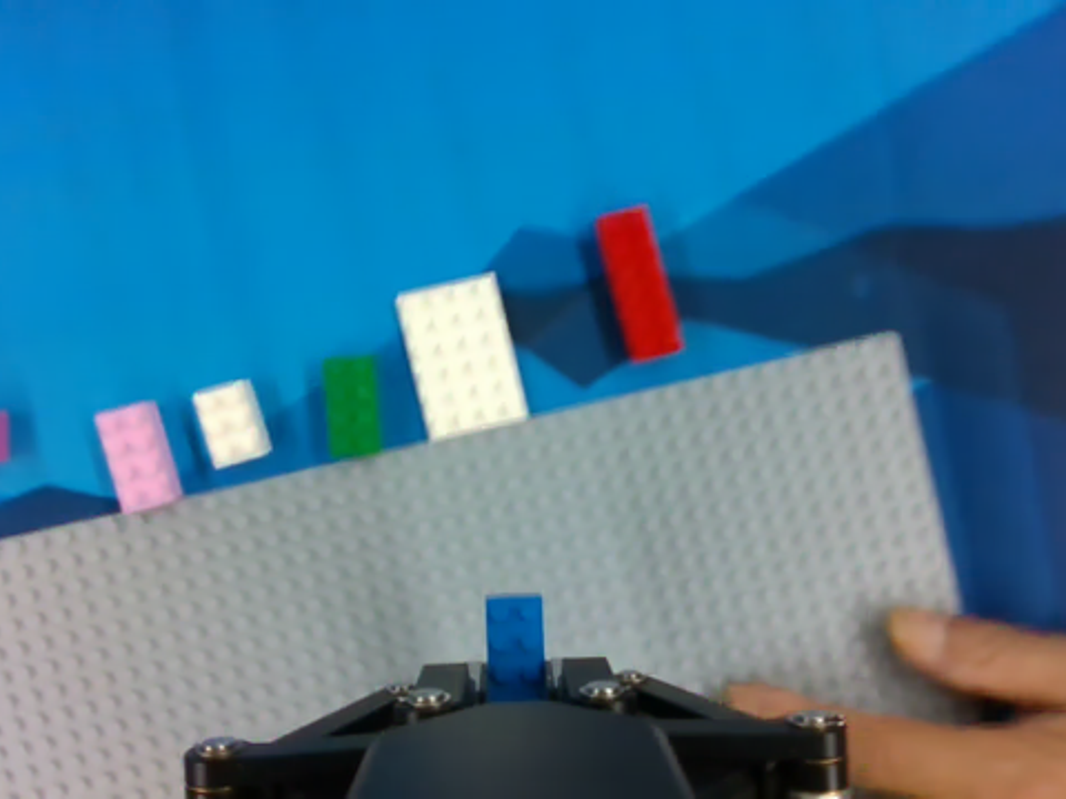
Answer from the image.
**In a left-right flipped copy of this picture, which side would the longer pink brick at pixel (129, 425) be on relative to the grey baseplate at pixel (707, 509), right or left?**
right

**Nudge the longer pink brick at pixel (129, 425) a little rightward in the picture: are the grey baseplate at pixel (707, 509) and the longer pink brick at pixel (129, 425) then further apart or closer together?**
closer together

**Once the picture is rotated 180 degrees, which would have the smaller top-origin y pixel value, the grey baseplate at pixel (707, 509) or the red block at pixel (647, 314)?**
the grey baseplate

